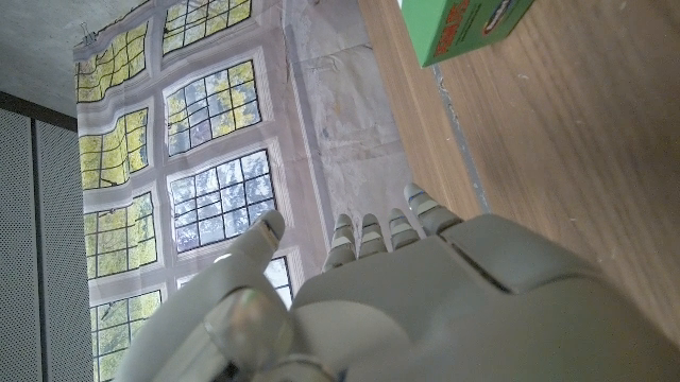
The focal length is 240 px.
Q: Find the distance between the point at column 219, row 186 and the camera.
1) 88.5 centimeters
2) 58.2 centimeters
A: 2
Q: What distance is the point at column 562, row 188 from the camera at?
1) 6.9 centimeters
2) 3.5 centimeters
3) 27.4 centimeters
4) 13.8 centimeters
A: 4
Q: Please determine how far apart the point at column 339, row 93 and the point at column 219, row 186 are.
1) 35.6 centimeters
2) 19.2 centimeters
A: 1
Q: Work out how far the point at column 373, row 105 is from the camera's viewpoint.
1) 26.2 centimeters
2) 107.4 centimeters
3) 53.1 centimeters
A: 3
Q: i need the depth for the point at column 259, row 91
1) 120.6 centimeters
2) 58.5 centimeters
3) 28.3 centimeters
A: 2
Q: In this picture, how far from the camera is the point at column 386, row 18?
1) 17.9 centimeters
2) 38.6 centimeters
A: 2
Q: Next: depth of the point at column 339, row 93 minus depth of the point at column 599, row 54.
1) 26.9 centimeters
2) 44.7 centimeters
3) 74.3 centimeters
A: 2
Q: In the actual world, the point at column 373, row 105 is how far from the point at column 259, row 91?
1) 28.2 centimeters
2) 15.9 centimeters
A: 1
